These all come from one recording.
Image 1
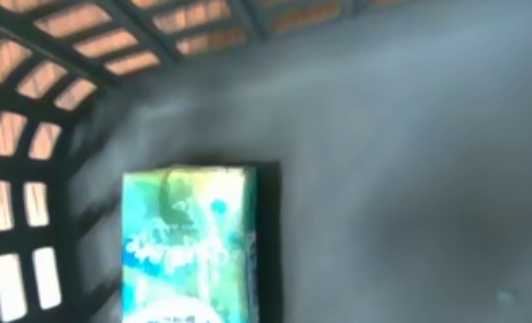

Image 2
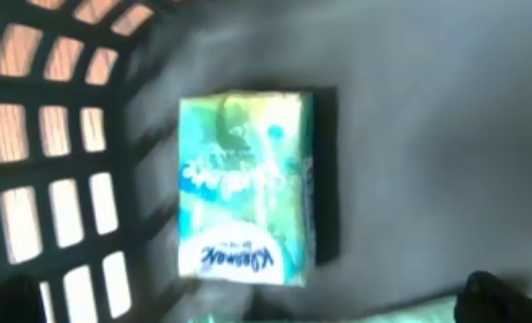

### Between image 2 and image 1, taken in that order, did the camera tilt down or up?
Up

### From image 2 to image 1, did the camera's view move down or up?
Up

